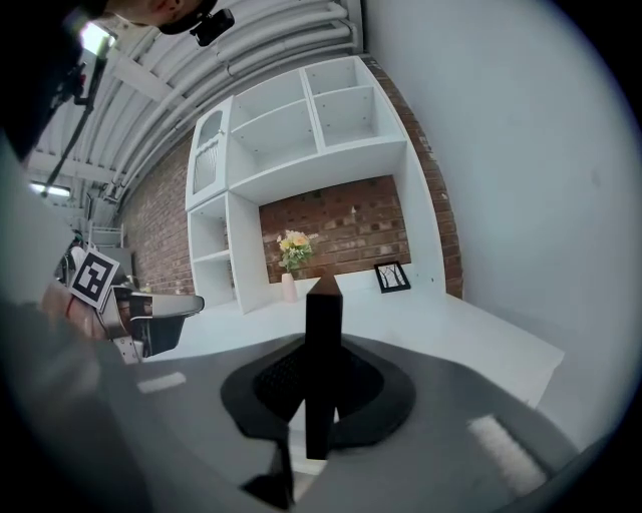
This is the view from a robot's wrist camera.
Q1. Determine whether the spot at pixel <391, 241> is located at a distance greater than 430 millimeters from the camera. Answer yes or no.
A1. Yes.

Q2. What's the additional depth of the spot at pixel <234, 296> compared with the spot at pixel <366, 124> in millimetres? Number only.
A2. 174

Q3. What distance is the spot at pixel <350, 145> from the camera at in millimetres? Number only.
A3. 417

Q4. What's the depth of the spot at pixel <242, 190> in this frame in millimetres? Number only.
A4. 555

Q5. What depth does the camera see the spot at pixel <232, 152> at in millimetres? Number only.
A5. 543

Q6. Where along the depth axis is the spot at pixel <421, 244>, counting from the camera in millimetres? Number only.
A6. 473

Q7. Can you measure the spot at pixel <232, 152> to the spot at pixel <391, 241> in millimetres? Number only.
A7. 860

